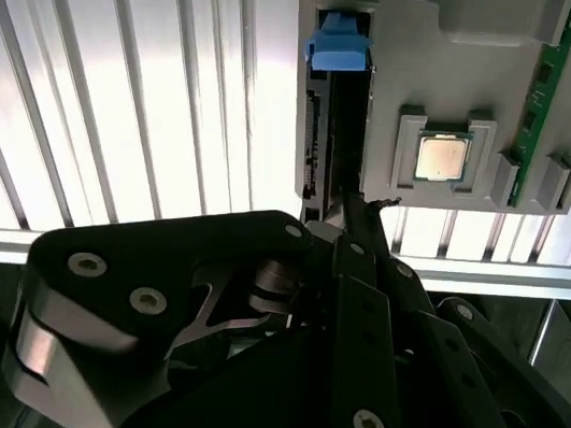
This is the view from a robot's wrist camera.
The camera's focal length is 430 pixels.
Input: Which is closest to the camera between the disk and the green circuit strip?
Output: Pretty sure it's the disk.
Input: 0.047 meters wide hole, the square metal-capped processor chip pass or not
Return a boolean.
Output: true
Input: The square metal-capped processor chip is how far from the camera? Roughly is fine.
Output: Approximately 0.29 meters.
